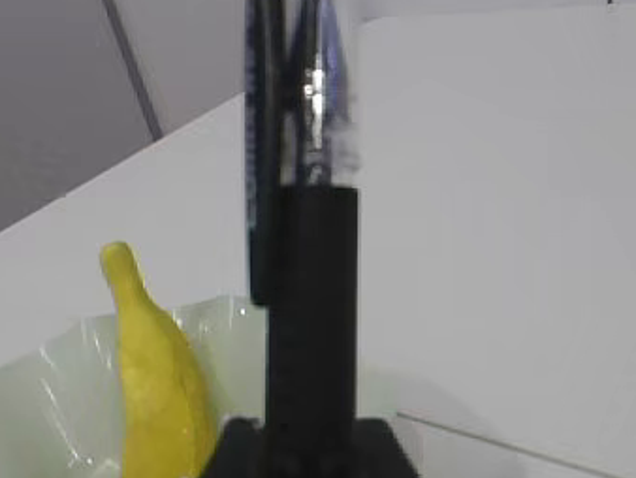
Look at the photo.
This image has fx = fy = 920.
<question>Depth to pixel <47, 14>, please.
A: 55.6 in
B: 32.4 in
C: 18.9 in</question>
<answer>A</answer>
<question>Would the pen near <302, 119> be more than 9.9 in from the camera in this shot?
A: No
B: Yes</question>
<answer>A</answer>
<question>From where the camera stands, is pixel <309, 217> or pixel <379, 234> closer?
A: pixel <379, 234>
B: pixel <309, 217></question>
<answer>B</answer>
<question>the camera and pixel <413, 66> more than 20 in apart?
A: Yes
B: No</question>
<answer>A</answer>
